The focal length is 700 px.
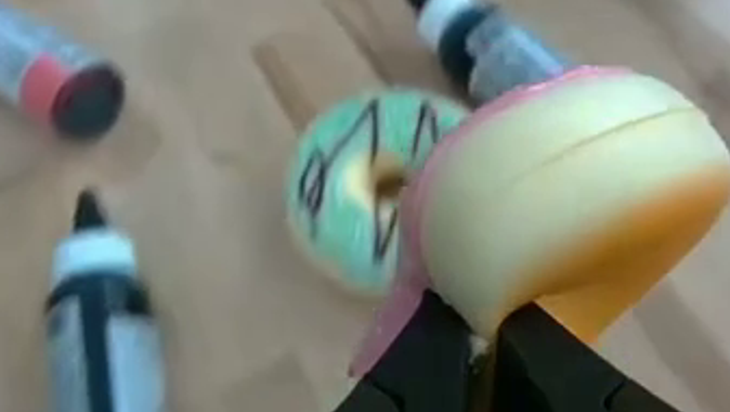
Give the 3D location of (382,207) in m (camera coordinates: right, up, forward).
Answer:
(0.007, 0.000, 0.255)

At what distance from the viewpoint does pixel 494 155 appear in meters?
0.092

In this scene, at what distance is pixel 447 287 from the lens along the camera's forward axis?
9.3 cm

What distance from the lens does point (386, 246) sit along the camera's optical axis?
243mm

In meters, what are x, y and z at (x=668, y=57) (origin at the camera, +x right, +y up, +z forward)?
(0.136, 0.067, 0.304)

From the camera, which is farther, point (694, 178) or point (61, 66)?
point (61, 66)

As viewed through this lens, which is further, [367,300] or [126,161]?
[126,161]

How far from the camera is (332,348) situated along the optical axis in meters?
0.257

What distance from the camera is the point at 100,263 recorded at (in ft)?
0.818

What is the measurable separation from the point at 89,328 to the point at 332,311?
0.270 feet

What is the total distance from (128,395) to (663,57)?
25.5cm

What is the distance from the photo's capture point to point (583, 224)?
0.295 ft

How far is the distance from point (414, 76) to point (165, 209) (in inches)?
4.69

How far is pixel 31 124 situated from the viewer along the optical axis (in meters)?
0.316

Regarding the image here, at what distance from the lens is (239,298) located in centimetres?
27.0

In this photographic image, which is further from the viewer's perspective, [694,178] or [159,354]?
[159,354]

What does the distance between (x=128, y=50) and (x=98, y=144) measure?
50 mm

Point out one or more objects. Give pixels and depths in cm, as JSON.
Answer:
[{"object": "donut", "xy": [566, 224], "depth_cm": 8.9}]
